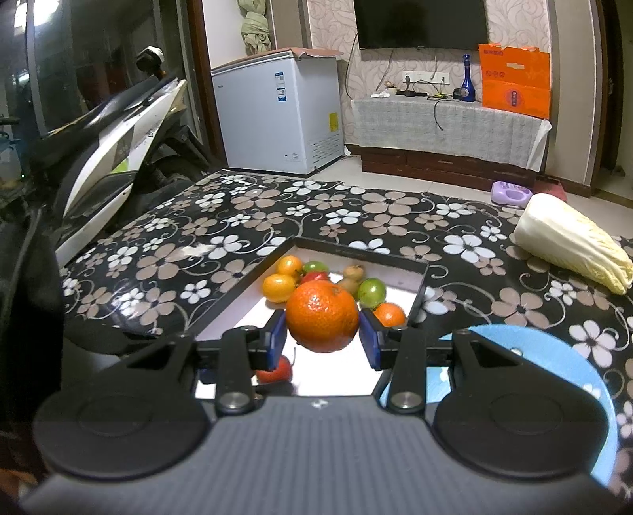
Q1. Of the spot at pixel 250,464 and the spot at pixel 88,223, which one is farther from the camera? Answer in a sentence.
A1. Of the two, the spot at pixel 88,223 and the spot at pixel 250,464, the farther is the spot at pixel 88,223.

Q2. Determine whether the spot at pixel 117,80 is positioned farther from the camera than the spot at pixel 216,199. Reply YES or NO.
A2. YES.

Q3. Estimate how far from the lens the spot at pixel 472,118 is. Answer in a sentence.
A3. Along the camera's viewing axis, the spot at pixel 472,118 is 1.379 m out.

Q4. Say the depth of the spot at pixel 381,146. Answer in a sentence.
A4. In camera coordinates, the spot at pixel 381,146 has a depth of 1.813 m.

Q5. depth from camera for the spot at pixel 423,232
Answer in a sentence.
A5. The range from the camera to the spot at pixel 423,232 is 0.429 m.

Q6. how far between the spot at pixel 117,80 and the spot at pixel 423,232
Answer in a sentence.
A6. The actual distance between the spot at pixel 117,80 and the spot at pixel 423,232 is close to 2.598 m.

